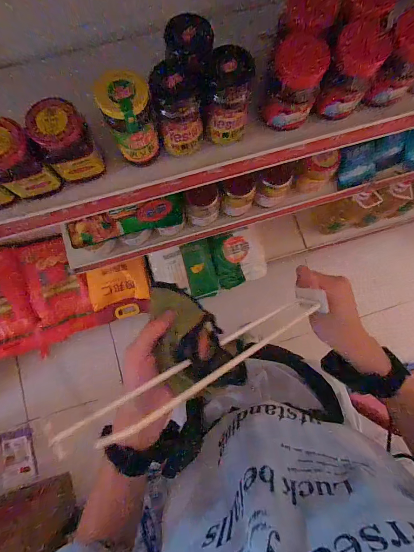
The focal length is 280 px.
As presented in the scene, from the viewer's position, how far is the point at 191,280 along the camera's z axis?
118.8cm

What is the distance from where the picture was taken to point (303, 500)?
253 mm

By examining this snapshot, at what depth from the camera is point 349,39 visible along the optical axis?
1.312 feet

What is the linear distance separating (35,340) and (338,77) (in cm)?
143.5

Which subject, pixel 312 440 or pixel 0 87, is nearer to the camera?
pixel 312 440

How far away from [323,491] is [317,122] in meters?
0.52

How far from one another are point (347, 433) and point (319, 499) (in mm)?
134

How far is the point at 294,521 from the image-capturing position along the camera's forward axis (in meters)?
0.23

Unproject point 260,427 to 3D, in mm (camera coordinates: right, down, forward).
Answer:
(62, 176, 320)

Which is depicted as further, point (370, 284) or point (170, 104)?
point (370, 284)

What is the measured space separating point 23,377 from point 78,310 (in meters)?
0.60

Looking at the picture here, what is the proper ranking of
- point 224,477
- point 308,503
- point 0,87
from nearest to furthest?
point 308,503, point 224,477, point 0,87

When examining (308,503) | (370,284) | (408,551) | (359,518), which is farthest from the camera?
(370,284)

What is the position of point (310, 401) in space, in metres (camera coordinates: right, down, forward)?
(0.156, 0.190, 0.418)

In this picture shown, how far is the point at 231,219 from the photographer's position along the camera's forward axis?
785 mm

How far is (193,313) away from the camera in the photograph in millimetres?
272

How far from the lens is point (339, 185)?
2.753 feet

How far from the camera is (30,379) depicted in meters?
1.52

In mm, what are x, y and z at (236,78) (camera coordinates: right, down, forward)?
(41, -280, 392)

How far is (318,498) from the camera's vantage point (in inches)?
10.10

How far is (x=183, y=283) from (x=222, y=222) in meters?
0.46

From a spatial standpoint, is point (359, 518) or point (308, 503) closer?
point (359, 518)

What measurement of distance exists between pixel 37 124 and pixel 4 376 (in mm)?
1507
